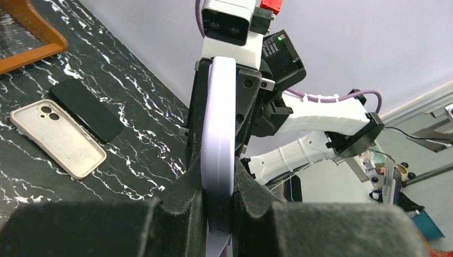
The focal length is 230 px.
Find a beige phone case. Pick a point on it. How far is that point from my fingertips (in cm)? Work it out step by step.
Where the fingertips would meet: pixel (218, 158), depth ≈ 14.9 cm
Beige phone case: pixel (41, 120), depth ≈ 39.7 cm
Ahead = object depth − fingertip depth = 39.7 − 14.9 = 24.8 cm
Right of the fingertips ≈ -31.1 cm
Down from the fingertips ≈ -3.6 cm
Total distance = √(ahead² + right² + down²) = √(24.8² + (-31.1)² + (-3.6)²) = 39.9 cm
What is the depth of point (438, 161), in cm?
242.6
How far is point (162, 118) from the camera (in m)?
0.654
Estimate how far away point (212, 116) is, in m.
0.093
